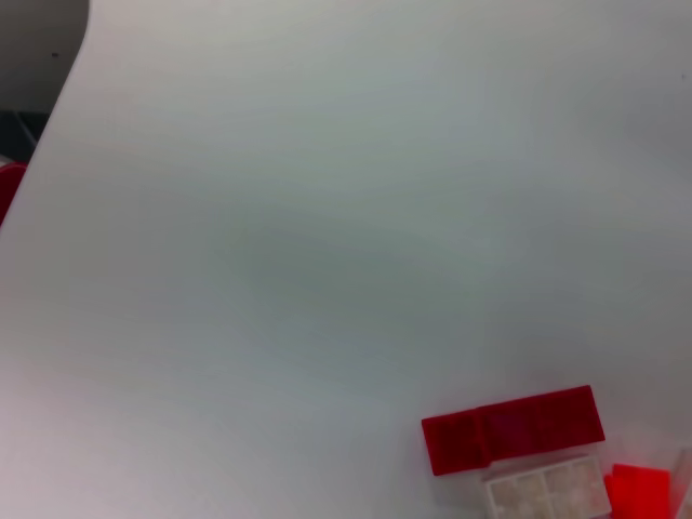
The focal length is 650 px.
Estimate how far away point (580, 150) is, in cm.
21.3
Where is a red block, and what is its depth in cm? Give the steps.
Position in the image: (465, 440)
Edge pixels: (428, 448), (597, 412)
Apparent size = √((597 - 428)² + (448 - 412)²) = 173 px
Physical size ≈ 4.9 cm
Distance from the camera = focal length × physical size / apparent size = 650 × 4.9 / 173 = 18.4 cm
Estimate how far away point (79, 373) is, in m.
0.192
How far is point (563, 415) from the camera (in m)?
0.188
